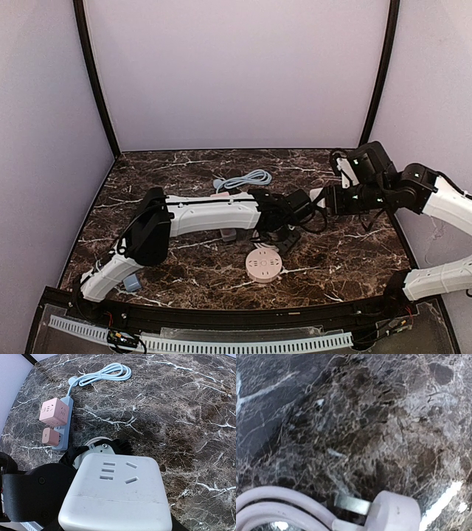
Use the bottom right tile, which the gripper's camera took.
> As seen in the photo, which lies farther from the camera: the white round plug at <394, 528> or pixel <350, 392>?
Pixel <350, 392>
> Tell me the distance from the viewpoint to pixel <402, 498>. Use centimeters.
8.1 cm
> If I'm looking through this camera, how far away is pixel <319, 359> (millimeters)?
113 mm
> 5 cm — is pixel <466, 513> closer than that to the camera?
No
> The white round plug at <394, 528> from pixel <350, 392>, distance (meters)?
0.077 m
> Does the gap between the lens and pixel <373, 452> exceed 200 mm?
No
